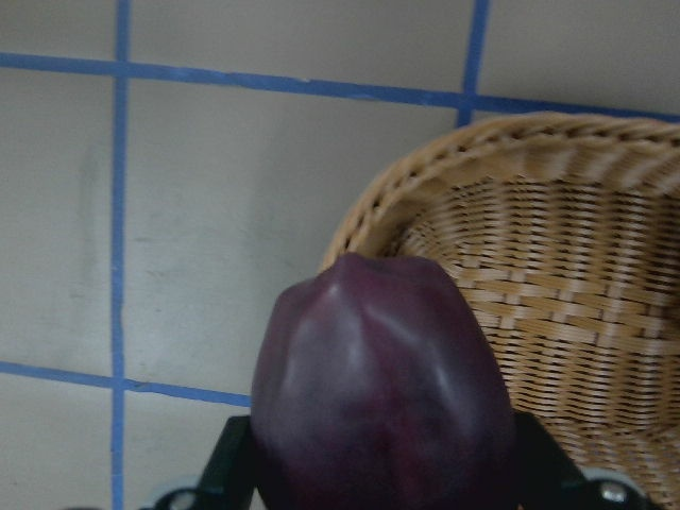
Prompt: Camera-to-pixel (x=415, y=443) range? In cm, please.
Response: 12.7 centimeters

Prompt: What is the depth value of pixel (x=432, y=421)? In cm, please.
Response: 12.6 centimeters

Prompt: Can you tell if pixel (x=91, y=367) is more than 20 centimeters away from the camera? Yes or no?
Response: Yes

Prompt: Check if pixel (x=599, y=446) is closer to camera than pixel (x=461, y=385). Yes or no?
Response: No

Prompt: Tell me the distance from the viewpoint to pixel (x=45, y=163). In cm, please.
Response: 35.6 centimeters

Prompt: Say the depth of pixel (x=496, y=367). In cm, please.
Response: 14.0 centimeters

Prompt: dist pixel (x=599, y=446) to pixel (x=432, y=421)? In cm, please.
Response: 28.9 centimeters

